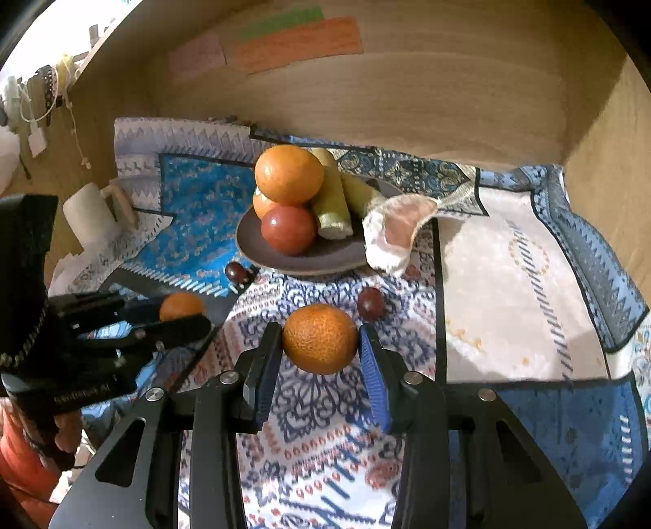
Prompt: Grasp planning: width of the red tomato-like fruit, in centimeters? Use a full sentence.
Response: Edge to edge, the red tomato-like fruit spans 4.7 centimeters.

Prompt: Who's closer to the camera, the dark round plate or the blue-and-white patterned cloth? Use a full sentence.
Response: In the depth comparison of the dark round plate and the blue-and-white patterned cloth, the closer one is the blue-and-white patterned cloth.

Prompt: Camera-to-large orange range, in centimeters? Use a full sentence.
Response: The camera is separated from the large orange by 19.5 centimeters.

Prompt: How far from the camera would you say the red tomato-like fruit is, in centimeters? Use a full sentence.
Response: The red tomato-like fruit appears at a camera distance of 21.6 centimeters.

